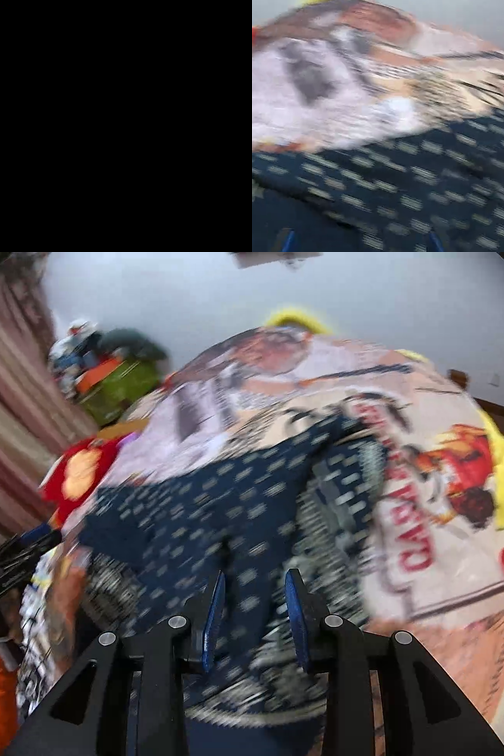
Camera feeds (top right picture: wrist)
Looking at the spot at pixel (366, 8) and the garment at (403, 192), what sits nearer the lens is the garment at (403, 192).
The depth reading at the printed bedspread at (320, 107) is 42 cm.
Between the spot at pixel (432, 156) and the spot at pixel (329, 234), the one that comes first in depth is the spot at pixel (329, 234).
